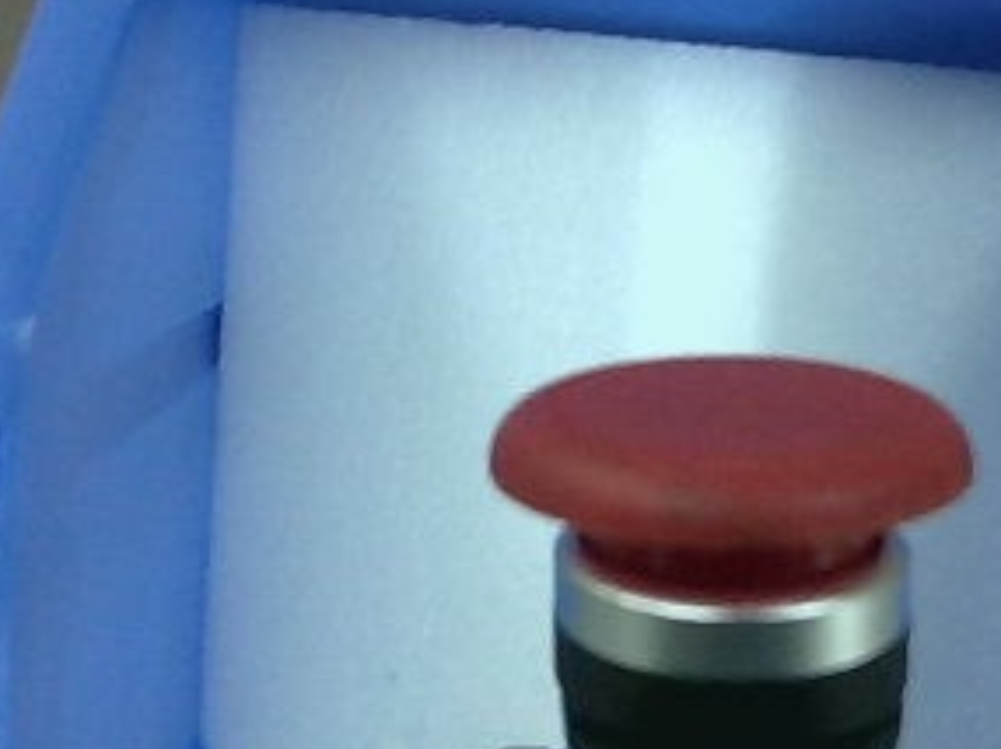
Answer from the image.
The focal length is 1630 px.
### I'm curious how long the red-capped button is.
0.042 m

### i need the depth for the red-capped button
0.139 m

